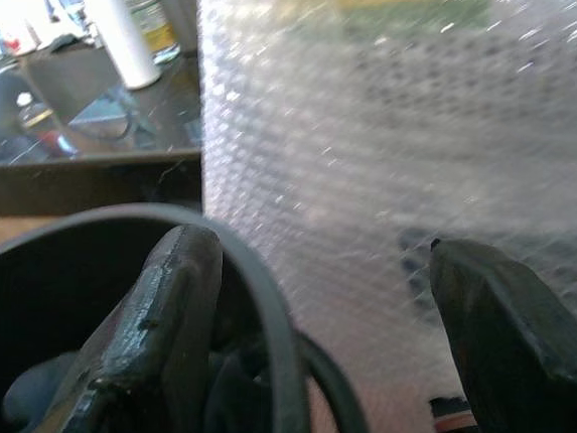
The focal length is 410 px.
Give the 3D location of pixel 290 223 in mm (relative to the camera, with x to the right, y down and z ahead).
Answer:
(1, 3, 196)

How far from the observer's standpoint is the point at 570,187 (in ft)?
0.440

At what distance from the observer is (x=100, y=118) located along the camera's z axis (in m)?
0.576

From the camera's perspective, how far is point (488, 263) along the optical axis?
79 millimetres

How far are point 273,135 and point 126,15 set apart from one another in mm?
516

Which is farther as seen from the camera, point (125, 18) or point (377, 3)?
point (125, 18)

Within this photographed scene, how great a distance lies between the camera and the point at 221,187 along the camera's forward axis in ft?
0.713

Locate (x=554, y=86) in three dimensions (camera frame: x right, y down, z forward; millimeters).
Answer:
(82, -40, 125)

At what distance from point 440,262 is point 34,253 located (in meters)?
0.258

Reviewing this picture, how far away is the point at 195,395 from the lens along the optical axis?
2.96 inches

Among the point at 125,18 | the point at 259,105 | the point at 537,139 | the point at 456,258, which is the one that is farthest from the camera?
the point at 125,18

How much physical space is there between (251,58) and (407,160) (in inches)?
2.85

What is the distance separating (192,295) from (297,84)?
11.0cm

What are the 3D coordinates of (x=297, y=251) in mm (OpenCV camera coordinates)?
(5, 17, 204)

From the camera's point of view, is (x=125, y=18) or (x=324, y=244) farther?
(x=125, y=18)

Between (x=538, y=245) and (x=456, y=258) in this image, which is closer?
(x=456, y=258)

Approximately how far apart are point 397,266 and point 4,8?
3.696 ft

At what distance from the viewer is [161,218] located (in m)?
0.230

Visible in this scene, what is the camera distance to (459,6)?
0.123 m

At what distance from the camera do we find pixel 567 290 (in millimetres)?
145

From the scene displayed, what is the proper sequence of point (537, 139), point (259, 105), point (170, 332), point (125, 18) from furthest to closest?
point (125, 18) > point (259, 105) > point (537, 139) > point (170, 332)

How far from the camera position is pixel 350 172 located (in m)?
0.162
